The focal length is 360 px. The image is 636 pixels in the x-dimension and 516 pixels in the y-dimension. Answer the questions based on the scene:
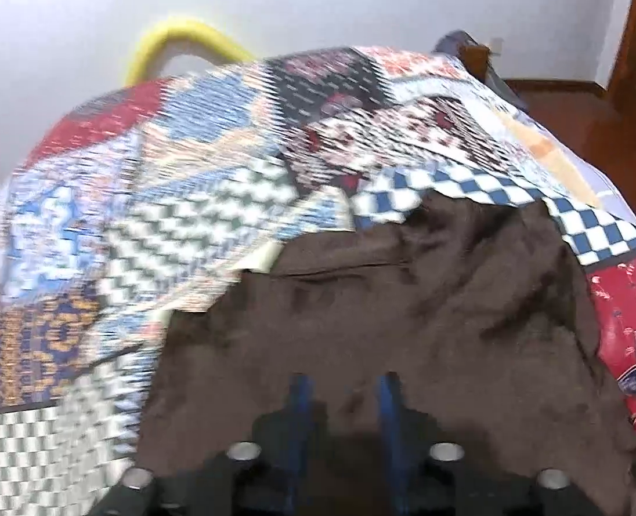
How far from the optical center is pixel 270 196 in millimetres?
273

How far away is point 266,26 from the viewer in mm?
984

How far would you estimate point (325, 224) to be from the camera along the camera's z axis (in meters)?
0.229

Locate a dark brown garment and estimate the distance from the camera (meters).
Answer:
(403,298), 0.169 meters

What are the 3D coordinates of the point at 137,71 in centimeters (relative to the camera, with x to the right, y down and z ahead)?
(-59.3, -62.1, 94.3)

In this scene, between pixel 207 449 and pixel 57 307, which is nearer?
pixel 207 449

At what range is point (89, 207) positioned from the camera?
327mm

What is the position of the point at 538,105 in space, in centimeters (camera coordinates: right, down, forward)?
(103.0, -76.9, 136.5)

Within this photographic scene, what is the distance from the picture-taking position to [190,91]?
1.366 feet

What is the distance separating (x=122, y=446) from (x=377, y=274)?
0.180 metres

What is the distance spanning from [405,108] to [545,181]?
0.582 feet

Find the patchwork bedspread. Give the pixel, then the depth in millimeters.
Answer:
[124, 246], 297 millimeters

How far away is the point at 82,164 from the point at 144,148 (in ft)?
0.283

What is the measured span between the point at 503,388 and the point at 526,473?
0.130ft

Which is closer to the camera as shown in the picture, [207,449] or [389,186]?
[207,449]

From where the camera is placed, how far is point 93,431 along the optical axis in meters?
0.189

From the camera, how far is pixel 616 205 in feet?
0.966

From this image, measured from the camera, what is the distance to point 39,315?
0.290m

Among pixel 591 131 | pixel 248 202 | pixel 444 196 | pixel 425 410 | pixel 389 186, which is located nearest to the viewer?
pixel 425 410
